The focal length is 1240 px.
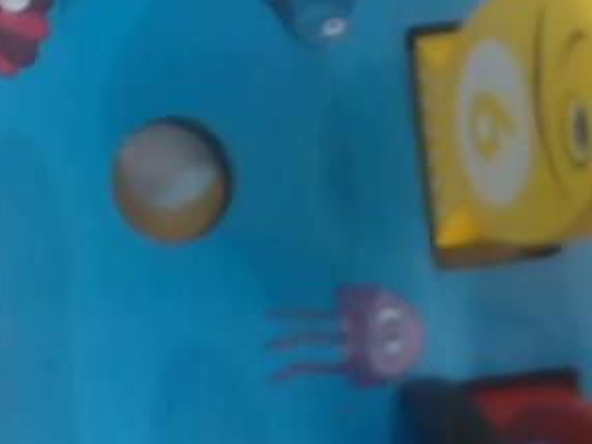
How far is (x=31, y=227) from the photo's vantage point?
11.3 centimetres

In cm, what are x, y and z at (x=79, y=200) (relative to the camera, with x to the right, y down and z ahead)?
(-2.0, -0.2, 11.4)

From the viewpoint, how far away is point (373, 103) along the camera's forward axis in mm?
122

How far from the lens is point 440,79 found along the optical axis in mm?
119

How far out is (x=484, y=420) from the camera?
0.105 metres

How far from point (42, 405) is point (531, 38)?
0.054 metres

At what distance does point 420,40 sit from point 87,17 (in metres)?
0.032

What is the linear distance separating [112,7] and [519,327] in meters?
0.050

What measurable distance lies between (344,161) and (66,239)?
2.8cm

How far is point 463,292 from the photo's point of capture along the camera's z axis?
0.123m

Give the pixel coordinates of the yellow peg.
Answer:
(588, 101)

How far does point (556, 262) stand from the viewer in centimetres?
12.5

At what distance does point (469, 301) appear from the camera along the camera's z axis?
123 mm

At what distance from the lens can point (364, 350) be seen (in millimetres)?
121

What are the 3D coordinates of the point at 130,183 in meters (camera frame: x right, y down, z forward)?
(-0.015, -0.004, 0.116)
